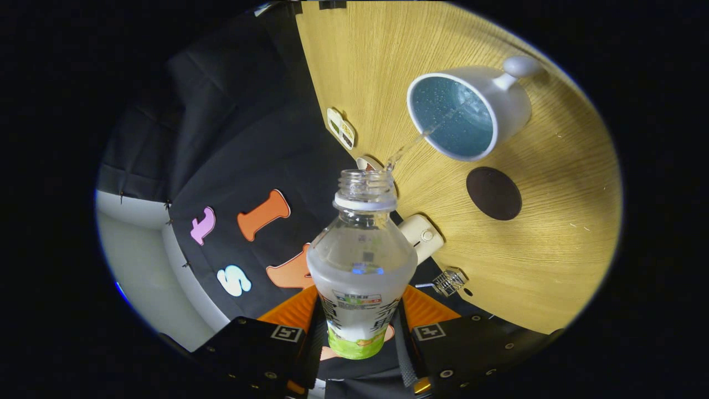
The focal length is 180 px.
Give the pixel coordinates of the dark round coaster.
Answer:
(493, 193)

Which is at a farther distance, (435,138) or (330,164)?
(330,164)

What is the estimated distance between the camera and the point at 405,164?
1.406 feet

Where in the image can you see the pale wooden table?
[554, 233]

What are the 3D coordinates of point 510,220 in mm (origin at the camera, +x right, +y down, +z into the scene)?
(268, 29, 238)

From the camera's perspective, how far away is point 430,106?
5.37 inches

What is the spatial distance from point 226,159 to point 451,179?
118.3 centimetres

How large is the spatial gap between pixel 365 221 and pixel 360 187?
0.019 meters

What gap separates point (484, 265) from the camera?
400 mm

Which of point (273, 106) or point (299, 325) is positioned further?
point (273, 106)

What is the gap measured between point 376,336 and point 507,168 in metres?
0.278

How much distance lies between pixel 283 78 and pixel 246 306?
1.589 m

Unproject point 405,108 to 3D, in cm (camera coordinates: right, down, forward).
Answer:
(8.6, -20.8, 28.3)

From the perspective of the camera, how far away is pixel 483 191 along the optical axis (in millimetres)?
256

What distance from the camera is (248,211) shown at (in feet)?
2.672

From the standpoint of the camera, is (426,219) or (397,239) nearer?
(397,239)

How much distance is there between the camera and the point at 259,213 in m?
0.810

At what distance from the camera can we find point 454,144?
0.141 meters

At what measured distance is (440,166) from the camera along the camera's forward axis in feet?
1.067
